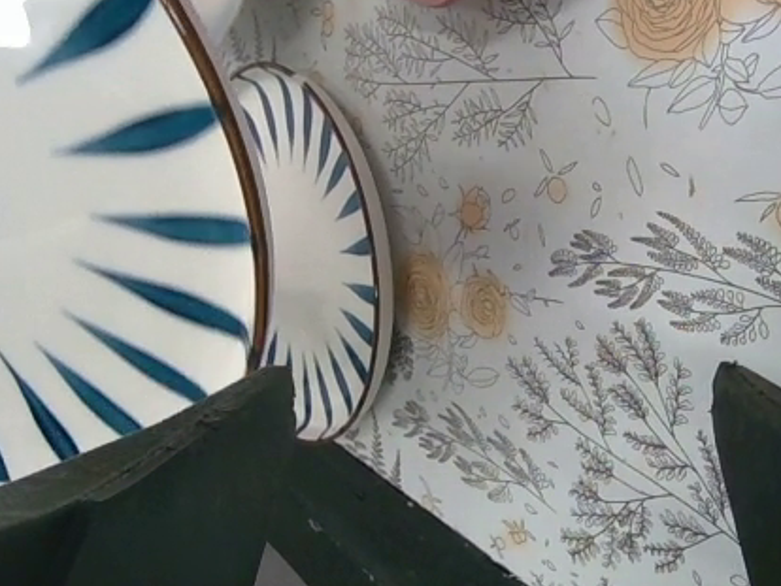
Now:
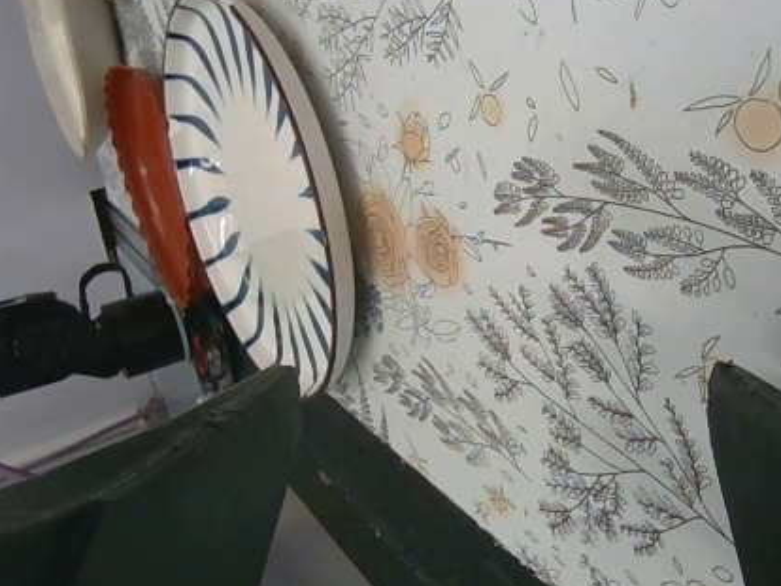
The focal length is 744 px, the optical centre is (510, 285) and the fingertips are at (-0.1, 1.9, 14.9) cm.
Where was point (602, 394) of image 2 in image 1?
[638, 429]
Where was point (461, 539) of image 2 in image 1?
[468, 576]
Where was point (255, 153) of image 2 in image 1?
[296, 211]
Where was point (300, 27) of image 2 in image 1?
[363, 106]
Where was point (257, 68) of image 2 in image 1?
[313, 136]
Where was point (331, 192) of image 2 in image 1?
[383, 248]
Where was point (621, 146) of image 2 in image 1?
[677, 225]
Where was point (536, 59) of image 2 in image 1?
[606, 153]
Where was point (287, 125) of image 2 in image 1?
[340, 188]
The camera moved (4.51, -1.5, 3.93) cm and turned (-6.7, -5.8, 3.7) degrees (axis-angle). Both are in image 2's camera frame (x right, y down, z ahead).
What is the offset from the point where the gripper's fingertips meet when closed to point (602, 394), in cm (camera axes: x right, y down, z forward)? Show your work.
In image 1: (638, 429)
Lens distortion: small
With the camera's turn undone = (638, 429) rotated by (6.7, 5.8, -3.7) degrees = (721, 332)
Disparity in x = 721 - 602 = 119 px
Pixels from centre = 721 - 510 = 211 px
Depth = (focal length · move right - pixels from centre · move ahead) / disparity = (744 · 4.51 - 211 · 3.93) / 119 = (3355.44 - 829.23) / 119 = 2526.21 / 119 = 21.2 cm
Right of the camera = (x - centre x) · depth / focal length = (602 - 510) · 21.2 / 744 = 2.6 cm
Down from the camera = (y - centre y) · depth / focal length = (394 - 285) · 21.2 / 744 = 3.1 cm
From the fingertips = (right, down, depth) - fingertips = (2.6, 3.1, 21.2) - (-0.1, 1.9, 14.9) = (2.7, 1.2, 6.3) cm
Between the fingers? no
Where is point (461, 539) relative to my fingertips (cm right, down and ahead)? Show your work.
In image 1: (468, 576)
Lens distortion: small
With the camera's turn undone = (468, 576) rotated by (6.7, 5.8, -3.7) degrees = (559, 479)
Disparity in x = 559 - 461 = 98 px
Pixels from centre = 559 - 510 = 49 px
Depth = (focal length · move right - pixels from centre · move ahead) / disparity = (744 · 4.51 - 49 · 3.93) / 98 = (3355.44 - 192.57) / 98 = 3162.87 / 98 = 32.3 cm
Right of the camera = (x - centre x) · depth / focal length = (461 - 510) · 32.3 / 744 = -2.1 cm
Down from the camera = (y - centre y) · depth / focal length = (539 - 285) · 32.3 / 744 = 11.0 cm
From the fingertips = (right, down, depth) - fingertips = (-2.1, 11.0, 32.3) - (-0.1, 1.9, 14.9) = (-2.0, 9.1, 17.4) cm
Between the fingers? no
